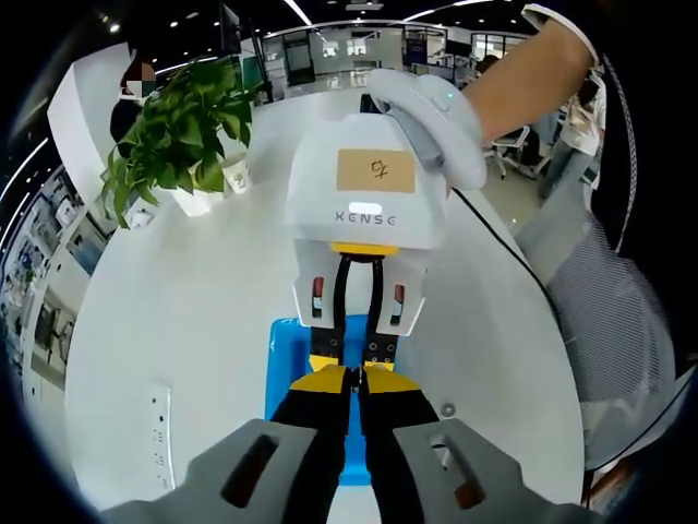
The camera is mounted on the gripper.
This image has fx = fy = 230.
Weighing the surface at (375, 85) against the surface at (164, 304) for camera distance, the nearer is the surface at (375, 85).
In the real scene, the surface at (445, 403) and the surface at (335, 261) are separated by 20 cm, point to point.
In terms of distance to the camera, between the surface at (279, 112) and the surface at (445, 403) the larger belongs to the surface at (279, 112).
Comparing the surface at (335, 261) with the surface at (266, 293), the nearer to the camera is the surface at (335, 261).
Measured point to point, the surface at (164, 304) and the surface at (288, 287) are 26 cm apart.
